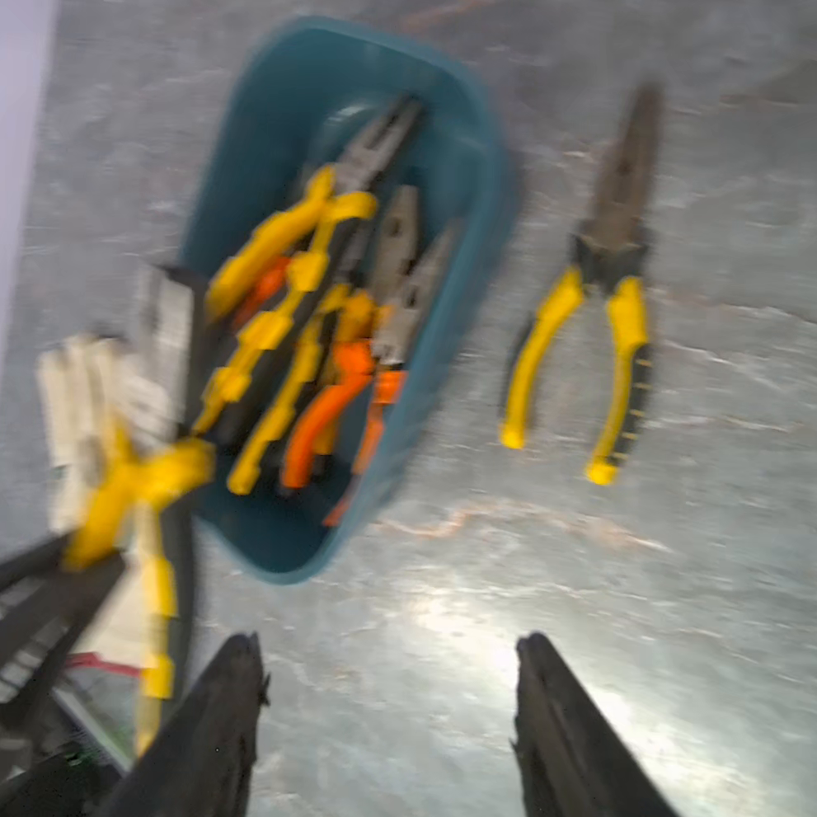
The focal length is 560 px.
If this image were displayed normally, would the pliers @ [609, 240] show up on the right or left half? right
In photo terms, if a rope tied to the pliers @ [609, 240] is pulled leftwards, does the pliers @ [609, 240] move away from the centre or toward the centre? toward the centre
